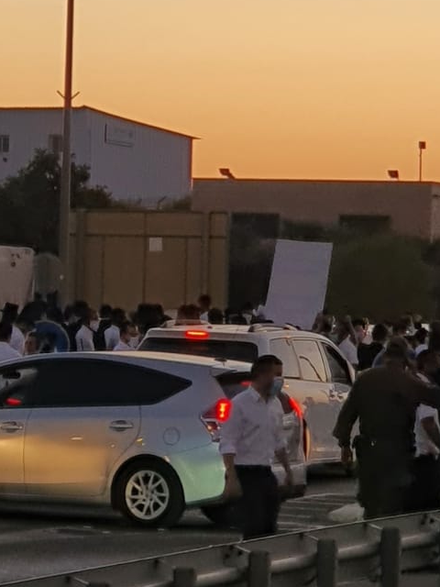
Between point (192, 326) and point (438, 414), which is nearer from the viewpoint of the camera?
point (438, 414)

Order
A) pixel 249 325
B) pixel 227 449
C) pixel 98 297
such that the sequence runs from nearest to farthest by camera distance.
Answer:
pixel 227 449 < pixel 249 325 < pixel 98 297

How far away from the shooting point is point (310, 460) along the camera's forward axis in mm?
24428

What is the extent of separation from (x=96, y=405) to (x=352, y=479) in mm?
8378

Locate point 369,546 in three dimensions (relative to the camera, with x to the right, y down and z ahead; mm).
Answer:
(793, 1338, 12199)

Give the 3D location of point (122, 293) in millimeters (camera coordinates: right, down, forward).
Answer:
(-2031, 10, 47661)

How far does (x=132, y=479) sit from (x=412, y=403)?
16.6 ft

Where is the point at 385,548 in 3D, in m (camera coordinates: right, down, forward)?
(0.88, 1.35, 12.22)

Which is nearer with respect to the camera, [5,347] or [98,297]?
[5,347]

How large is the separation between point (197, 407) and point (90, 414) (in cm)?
100

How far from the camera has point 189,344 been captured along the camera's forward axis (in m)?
24.6

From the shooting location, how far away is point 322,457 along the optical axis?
81.8 ft

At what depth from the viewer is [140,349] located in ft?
78.8

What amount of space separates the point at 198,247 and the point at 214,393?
26.6 m

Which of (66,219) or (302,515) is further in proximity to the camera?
(66,219)

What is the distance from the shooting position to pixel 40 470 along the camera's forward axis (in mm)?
21266

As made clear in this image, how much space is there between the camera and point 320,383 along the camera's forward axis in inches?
990

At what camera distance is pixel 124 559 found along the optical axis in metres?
17.9

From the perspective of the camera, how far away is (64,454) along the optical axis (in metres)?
21.2

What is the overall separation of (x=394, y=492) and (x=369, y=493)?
18 cm

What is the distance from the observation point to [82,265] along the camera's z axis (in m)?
48.2

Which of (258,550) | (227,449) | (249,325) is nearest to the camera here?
(258,550)

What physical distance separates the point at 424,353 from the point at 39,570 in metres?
4.60
